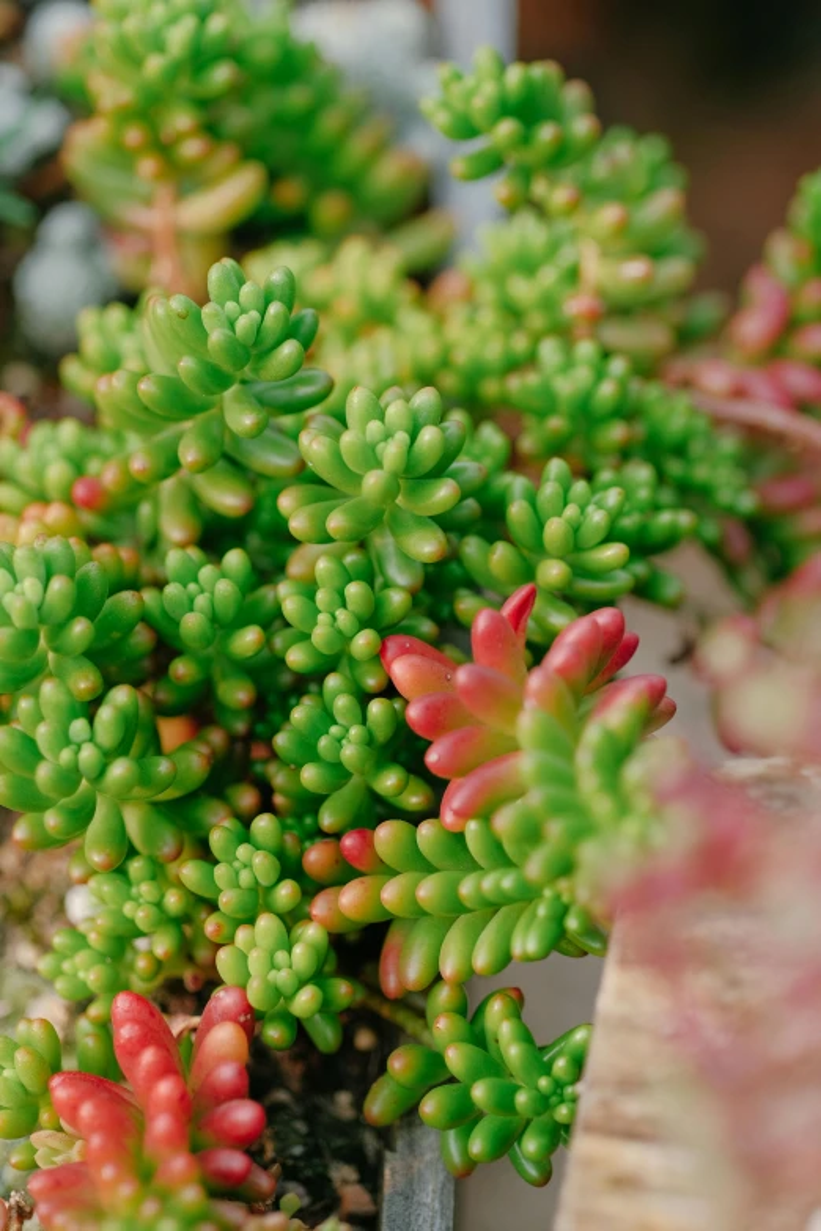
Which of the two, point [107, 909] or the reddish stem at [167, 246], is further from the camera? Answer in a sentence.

Of point [107, 909] and the reddish stem at [167, 246], the more remote from the camera is the reddish stem at [167, 246].

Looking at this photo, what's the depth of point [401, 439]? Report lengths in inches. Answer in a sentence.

From the lens, point [401, 439] is about 8.8 inches away.

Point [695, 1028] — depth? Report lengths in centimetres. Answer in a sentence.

The distance between the lens and point [695, 1028] is 19.4 centimetres.

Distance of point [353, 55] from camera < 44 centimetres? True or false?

True.

